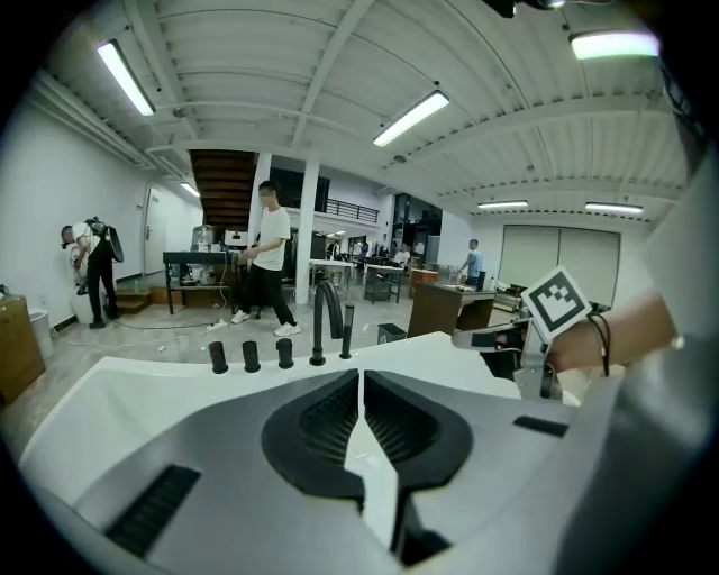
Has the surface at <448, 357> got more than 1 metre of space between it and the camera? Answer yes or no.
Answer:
no
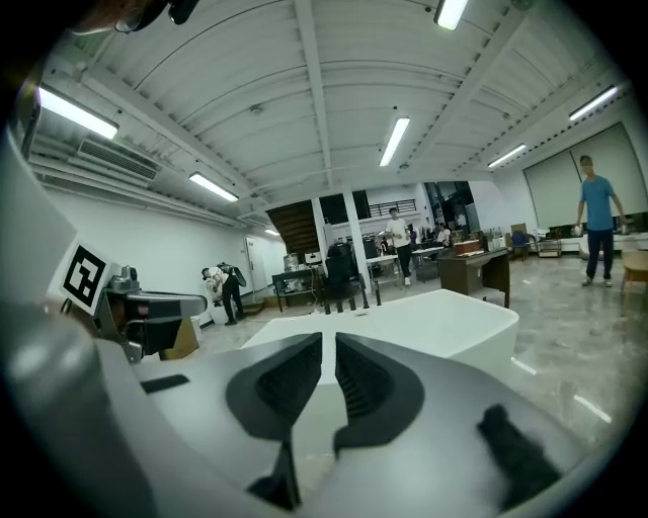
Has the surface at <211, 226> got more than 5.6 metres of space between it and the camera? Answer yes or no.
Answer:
no
